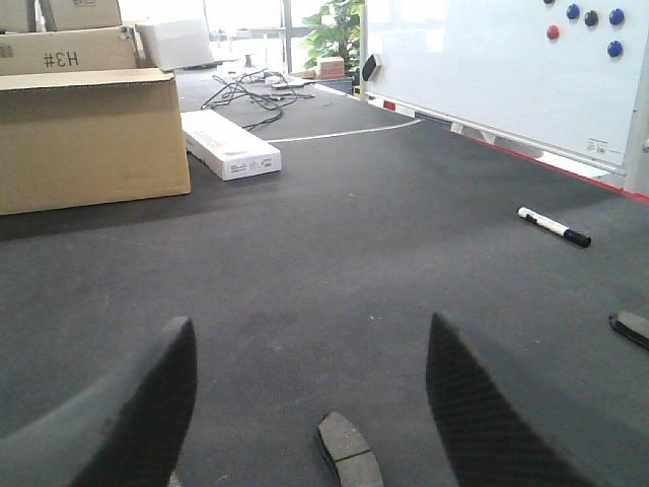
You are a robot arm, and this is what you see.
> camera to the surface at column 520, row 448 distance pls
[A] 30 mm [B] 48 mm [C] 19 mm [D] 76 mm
[D] 76 mm
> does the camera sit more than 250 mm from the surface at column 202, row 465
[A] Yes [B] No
[A] Yes
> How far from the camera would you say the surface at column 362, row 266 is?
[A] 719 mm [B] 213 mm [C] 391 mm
[A] 719 mm
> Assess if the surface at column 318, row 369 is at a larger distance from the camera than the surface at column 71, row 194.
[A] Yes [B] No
[B] No
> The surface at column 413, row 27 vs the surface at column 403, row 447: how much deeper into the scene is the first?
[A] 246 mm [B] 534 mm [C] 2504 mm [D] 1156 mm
[D] 1156 mm
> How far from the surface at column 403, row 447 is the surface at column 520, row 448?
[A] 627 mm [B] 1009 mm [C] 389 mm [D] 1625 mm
[C] 389 mm
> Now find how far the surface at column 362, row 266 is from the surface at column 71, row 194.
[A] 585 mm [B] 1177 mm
[A] 585 mm
